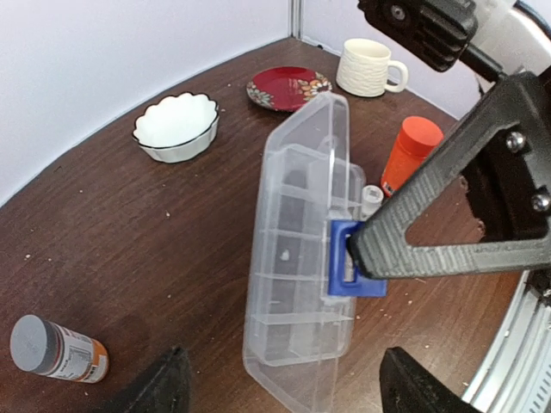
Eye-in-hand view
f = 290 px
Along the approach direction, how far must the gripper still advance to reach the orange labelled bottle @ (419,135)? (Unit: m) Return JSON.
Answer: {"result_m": 0.241}
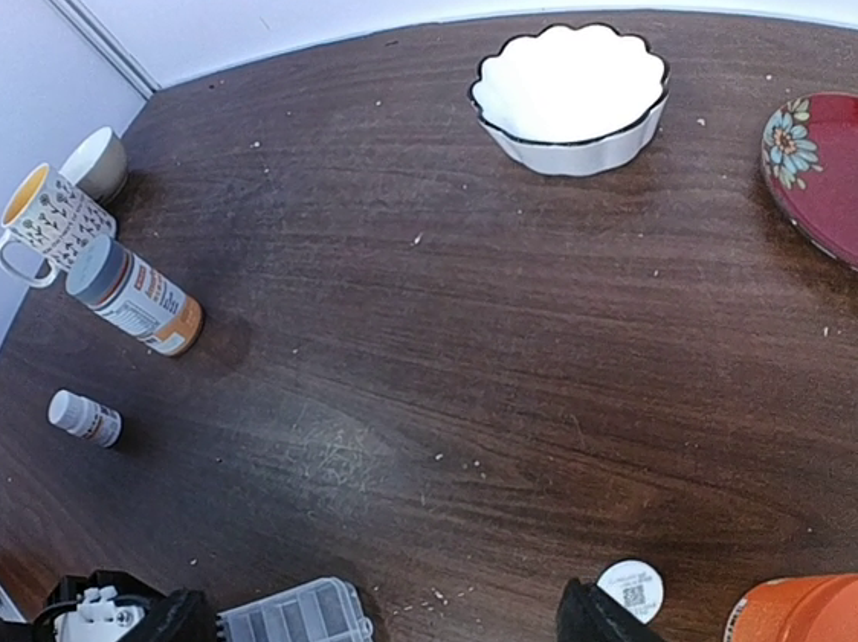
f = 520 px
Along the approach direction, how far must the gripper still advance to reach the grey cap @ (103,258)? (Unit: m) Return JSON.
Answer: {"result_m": 0.254}
